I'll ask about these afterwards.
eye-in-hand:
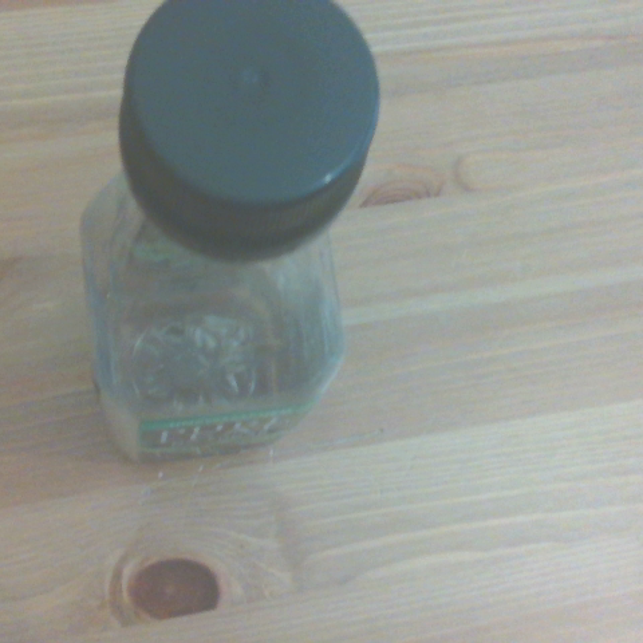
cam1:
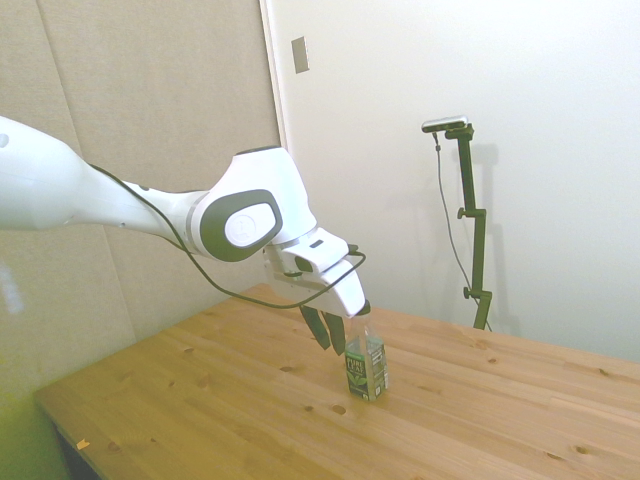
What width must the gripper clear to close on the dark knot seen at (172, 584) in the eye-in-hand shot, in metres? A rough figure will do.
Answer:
It's about 0.02 m across.
